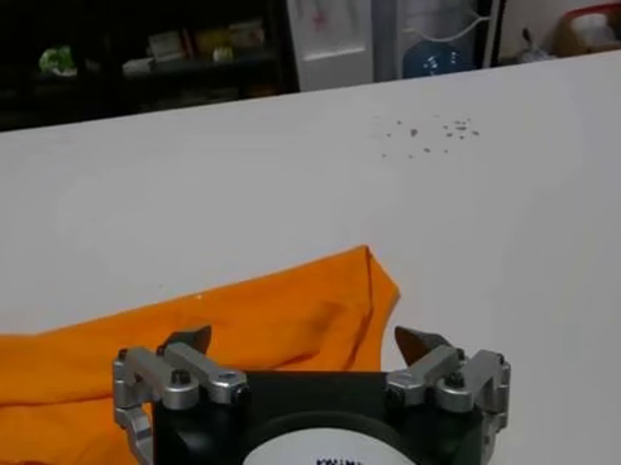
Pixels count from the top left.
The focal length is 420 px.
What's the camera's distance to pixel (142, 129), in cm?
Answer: 63.2
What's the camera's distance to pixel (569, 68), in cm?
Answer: 56.9
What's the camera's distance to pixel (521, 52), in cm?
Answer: 179.8
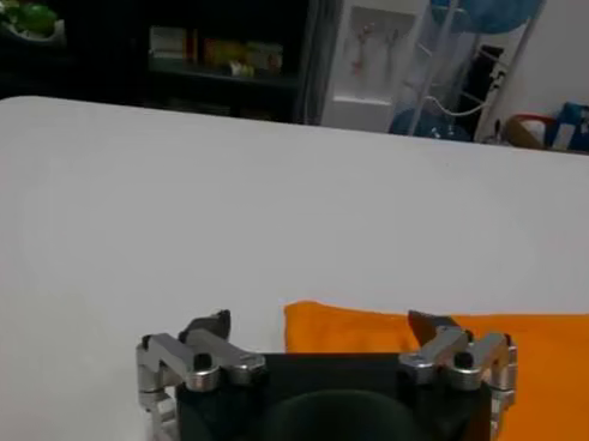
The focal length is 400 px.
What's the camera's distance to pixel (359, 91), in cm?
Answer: 150.7
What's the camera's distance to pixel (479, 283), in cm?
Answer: 28.3
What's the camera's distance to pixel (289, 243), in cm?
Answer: 28.6
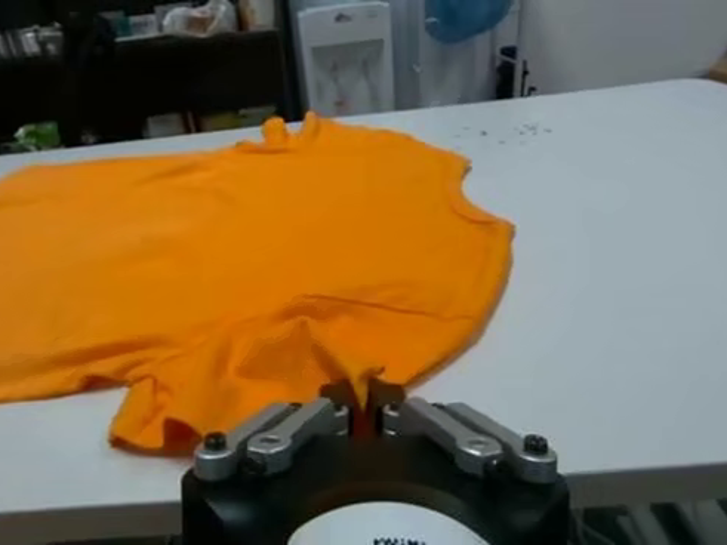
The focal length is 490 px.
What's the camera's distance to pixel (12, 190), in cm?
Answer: 52.2
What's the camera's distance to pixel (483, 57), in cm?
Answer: 197.8
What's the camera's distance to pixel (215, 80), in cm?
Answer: 188.5
